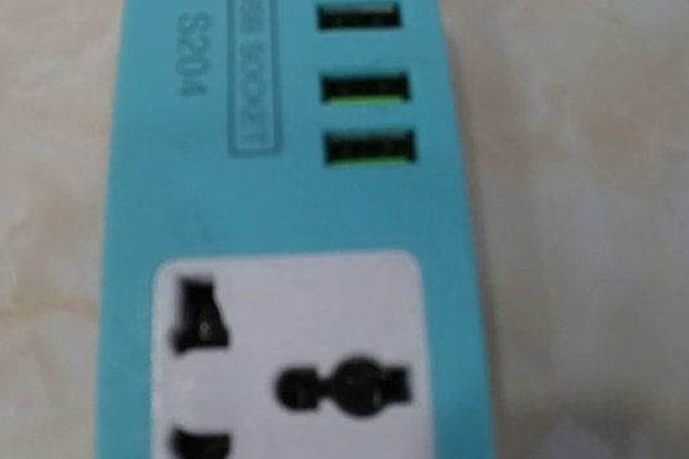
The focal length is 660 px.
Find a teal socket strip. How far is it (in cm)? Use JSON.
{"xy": [298, 236], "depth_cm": 8.4}
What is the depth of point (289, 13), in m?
0.096
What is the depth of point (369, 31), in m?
0.095
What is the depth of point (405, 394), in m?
0.079
